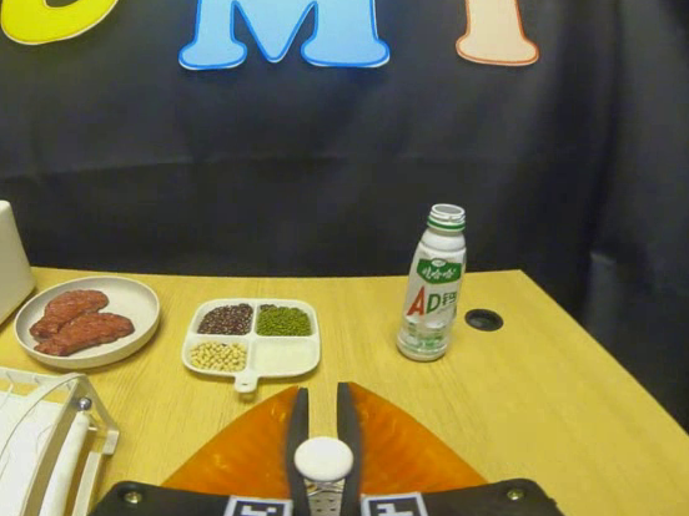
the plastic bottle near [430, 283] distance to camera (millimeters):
416
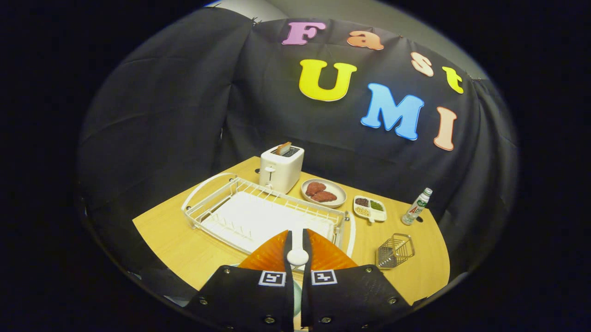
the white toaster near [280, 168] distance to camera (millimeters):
533
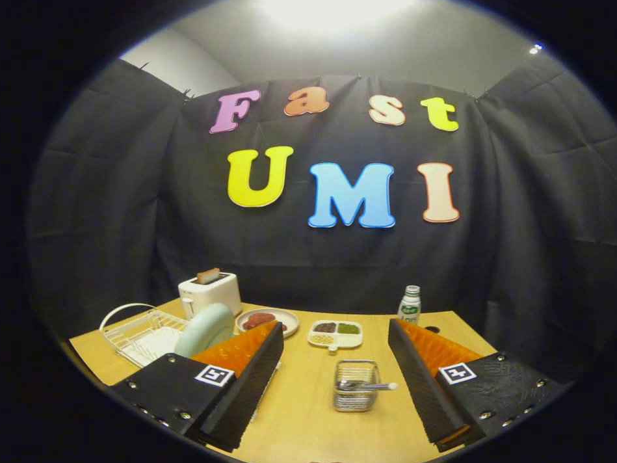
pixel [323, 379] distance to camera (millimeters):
357
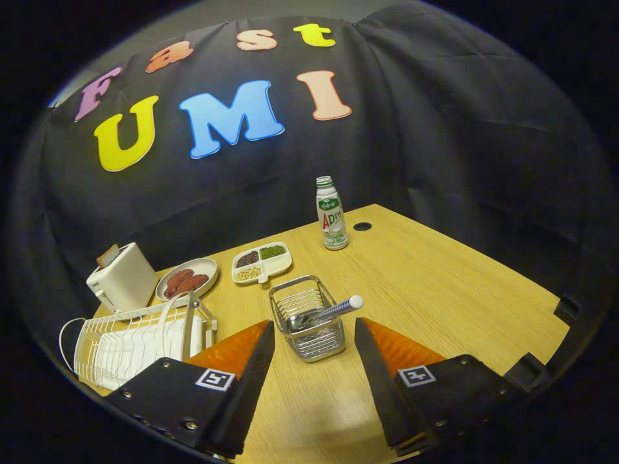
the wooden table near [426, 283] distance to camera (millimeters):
331
